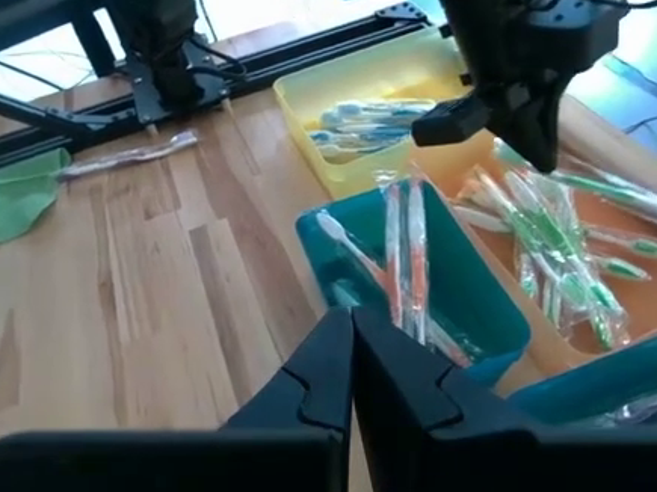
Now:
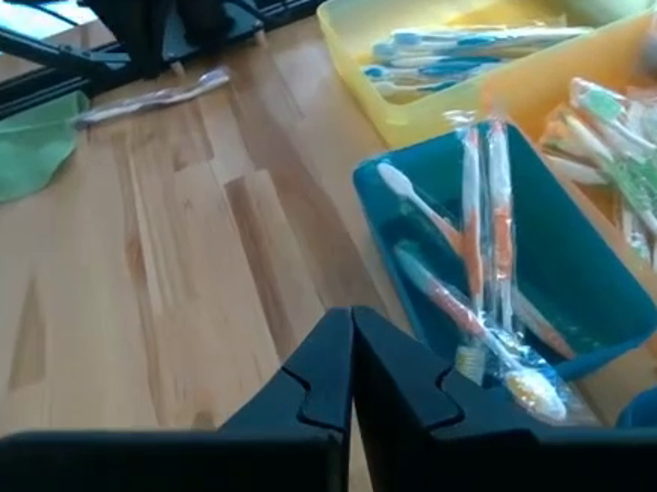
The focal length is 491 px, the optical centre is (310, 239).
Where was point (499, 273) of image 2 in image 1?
[414, 303]
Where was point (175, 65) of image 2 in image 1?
[150, 127]
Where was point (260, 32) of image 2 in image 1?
[226, 100]
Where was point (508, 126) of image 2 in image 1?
[424, 182]
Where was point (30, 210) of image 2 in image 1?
[12, 253]
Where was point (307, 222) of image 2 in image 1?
[260, 264]
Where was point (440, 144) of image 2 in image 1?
[368, 197]
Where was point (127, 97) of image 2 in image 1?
[105, 154]
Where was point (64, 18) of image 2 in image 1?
[50, 83]
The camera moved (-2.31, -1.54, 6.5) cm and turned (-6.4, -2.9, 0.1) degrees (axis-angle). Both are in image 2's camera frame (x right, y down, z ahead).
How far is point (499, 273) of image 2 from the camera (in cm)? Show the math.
Same point in image 1: (414, 303)
Lens distortion: small
Without the rotation = (414, 303) rotated by (6.4, 2.9, -0.1) degrees = (439, 248)
Parallax in x = 439 − 499 = -60 px
Pixels from centre = 439 − 310 = 129 px
Depth = (focal length × move right − pixels from centre × move ahead) ÷ parallax = (491 × (-2.31) − 129 × 6.5) ÷ (-60) = (-1134.21 − 838.5) ÷ (-60) = -1972.71 ÷ (-60) = 32.9 cm
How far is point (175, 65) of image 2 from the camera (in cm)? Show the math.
Same point in image 1: (150, 127)
Lens distortion: small
Without the rotation = (150, 127) rotated by (6.4, 2.9, -0.1) degrees = (172, 70)
Parallax in y = 70 − 65 = 5 px, too small to triangulate
Estimated depth ≈ 58.2 cm
